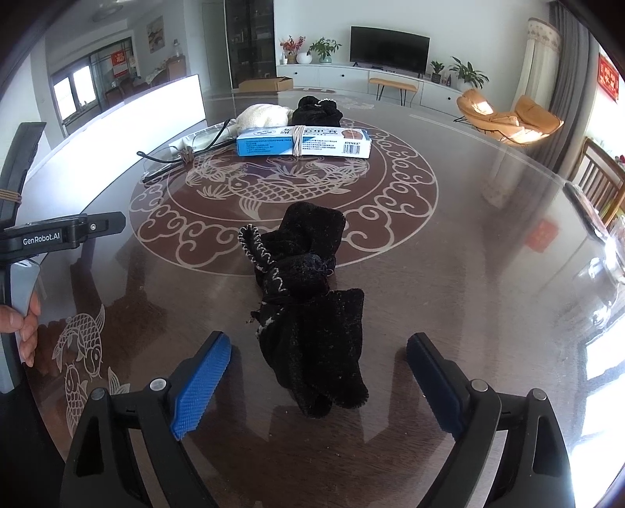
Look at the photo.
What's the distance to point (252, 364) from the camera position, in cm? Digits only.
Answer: 11.4
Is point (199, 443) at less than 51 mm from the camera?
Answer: No
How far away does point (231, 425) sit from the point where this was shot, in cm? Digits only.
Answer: 9.3
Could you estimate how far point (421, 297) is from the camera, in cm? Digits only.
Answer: 13.7
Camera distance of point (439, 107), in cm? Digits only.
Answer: 189.4
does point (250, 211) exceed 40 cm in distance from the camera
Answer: No
